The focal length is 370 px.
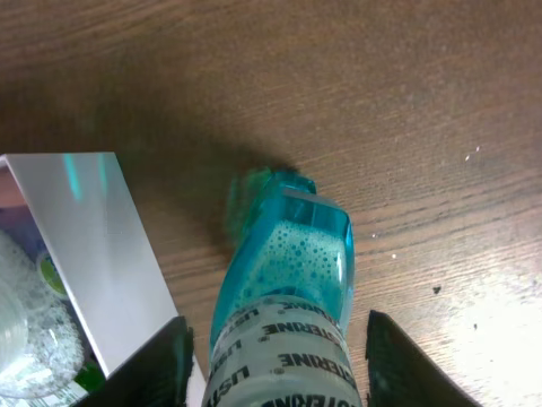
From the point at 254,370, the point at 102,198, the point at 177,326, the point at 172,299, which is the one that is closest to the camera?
the point at 254,370

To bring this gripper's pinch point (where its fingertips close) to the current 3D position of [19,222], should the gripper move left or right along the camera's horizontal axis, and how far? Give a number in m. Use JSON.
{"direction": "left", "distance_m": 0.100}

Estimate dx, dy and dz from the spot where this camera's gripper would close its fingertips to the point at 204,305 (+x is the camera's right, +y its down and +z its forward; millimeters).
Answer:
(-42, 33, 147)

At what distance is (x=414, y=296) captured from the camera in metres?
0.239

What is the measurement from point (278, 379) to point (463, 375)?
0.241 metres

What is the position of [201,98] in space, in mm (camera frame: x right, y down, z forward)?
(-42, -64, 222)

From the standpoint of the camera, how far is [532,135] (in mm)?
222

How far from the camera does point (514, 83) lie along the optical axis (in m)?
0.218

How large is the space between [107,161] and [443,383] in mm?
206

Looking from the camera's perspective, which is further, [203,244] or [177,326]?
[203,244]

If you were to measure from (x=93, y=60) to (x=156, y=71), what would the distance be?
1.57 inches

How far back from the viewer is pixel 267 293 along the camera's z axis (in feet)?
0.332

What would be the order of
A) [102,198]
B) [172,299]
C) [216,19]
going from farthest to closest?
1. [172,299]
2. [216,19]
3. [102,198]

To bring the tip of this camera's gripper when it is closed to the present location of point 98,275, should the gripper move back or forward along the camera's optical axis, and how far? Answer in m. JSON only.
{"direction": "forward", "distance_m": 0.072}

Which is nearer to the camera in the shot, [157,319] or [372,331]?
[372,331]

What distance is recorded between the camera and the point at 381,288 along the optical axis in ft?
0.781

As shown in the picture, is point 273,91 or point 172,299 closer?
point 273,91

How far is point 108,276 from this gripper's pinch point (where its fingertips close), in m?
0.110

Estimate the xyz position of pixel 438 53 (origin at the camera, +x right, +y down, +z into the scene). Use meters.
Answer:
(0.099, -0.088, 0.216)

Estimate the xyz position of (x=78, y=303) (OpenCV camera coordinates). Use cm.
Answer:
(-7.8, 4.1, 14.6)

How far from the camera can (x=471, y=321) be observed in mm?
241

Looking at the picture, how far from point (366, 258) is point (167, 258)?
0.128 m

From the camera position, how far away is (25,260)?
0.455 feet

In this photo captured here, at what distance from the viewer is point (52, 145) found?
228 mm

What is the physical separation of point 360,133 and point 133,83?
14.2 centimetres

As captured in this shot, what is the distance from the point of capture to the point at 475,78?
21.8 centimetres

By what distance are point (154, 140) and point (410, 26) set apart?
0.168 m
